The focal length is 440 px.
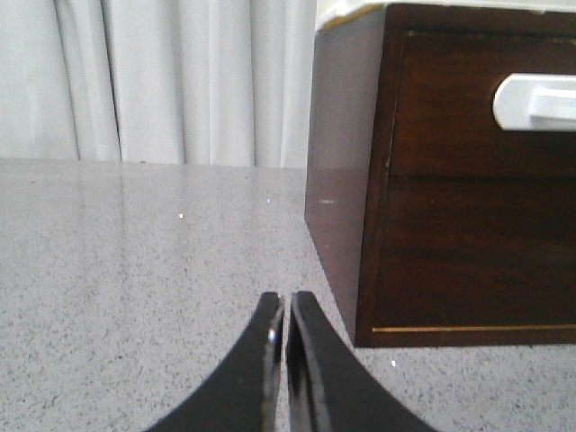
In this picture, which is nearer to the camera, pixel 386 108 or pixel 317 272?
pixel 386 108

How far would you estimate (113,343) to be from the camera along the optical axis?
28.9cm

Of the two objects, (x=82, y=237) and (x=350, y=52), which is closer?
(x=350, y=52)

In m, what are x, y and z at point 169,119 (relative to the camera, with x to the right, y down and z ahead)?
(-0.197, -0.131, 0.737)

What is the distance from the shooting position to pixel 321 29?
405 millimetres

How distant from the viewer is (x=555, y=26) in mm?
246

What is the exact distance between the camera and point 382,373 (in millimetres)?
271

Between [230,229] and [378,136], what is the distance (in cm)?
26.7

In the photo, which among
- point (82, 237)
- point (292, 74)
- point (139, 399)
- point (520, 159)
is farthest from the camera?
point (292, 74)

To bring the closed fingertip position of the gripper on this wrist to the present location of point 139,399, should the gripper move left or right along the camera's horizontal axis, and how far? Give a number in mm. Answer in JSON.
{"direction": "left", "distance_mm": 81}

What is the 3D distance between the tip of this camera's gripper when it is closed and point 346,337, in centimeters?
20.2

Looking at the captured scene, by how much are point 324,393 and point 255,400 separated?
1.1 centimetres

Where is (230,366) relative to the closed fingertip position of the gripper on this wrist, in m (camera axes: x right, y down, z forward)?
(-0.010, -0.004, -0.039)

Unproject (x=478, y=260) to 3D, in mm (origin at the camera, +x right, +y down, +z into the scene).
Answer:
(120, 39, 282)

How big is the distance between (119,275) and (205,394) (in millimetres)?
337

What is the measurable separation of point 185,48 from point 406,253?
56.6 centimetres

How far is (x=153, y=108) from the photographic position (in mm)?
731

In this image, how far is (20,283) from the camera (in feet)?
1.174

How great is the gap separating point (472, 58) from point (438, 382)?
187 mm

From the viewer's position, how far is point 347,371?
0.253ft

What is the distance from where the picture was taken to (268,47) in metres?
0.712

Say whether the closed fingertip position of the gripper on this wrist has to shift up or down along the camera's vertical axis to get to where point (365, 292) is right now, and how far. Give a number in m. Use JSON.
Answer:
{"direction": "down", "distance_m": 0.027}

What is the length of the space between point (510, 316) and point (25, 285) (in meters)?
0.360

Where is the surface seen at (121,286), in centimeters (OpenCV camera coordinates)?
(-13.5, 7.1, 35.9)

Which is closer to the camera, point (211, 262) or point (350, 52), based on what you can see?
point (350, 52)

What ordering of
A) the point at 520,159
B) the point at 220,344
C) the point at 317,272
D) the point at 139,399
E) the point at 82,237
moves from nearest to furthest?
the point at 139,399
the point at 520,159
the point at 220,344
the point at 317,272
the point at 82,237

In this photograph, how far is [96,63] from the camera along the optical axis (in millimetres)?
703
